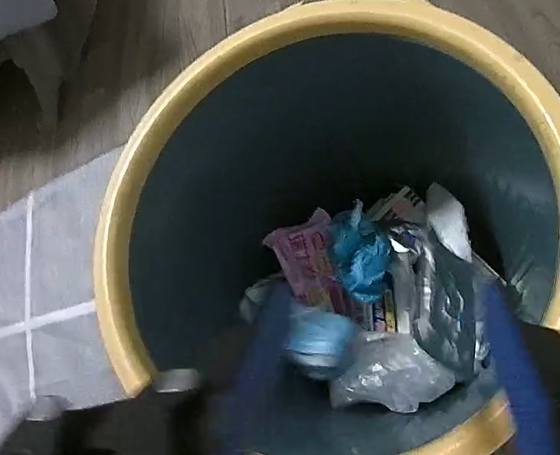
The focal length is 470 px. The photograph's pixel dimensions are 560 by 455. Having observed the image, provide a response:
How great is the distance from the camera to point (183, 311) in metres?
0.294

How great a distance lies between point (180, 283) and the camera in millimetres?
300

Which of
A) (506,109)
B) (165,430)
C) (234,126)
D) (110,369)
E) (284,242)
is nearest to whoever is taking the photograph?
(165,430)

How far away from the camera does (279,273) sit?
1.338ft

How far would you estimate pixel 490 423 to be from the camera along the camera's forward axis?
0.512ft

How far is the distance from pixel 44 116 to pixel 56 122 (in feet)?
0.173

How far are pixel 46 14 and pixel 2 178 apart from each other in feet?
1.107

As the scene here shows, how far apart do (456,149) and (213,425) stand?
284mm

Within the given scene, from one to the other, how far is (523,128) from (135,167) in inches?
8.43

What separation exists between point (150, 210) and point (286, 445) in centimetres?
15.3

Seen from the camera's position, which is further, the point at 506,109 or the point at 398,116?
the point at 398,116

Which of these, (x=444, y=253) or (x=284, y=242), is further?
(x=284, y=242)

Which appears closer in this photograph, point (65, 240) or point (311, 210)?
point (65, 240)

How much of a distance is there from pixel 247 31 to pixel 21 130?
740 mm

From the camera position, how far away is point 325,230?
1.236ft

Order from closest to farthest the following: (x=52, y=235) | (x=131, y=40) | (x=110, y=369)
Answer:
(x=110, y=369), (x=52, y=235), (x=131, y=40)

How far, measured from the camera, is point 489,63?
0.659ft

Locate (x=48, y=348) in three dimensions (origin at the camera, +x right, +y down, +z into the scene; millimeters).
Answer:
(-171, 88, 305)

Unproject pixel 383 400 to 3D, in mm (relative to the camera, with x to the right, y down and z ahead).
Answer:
(68, 124, 315)

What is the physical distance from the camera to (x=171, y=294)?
288 mm

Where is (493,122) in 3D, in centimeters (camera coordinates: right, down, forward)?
(11.5, -5.7, 23.3)

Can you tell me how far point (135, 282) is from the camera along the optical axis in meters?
0.261

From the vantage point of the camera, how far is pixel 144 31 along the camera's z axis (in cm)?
74.8
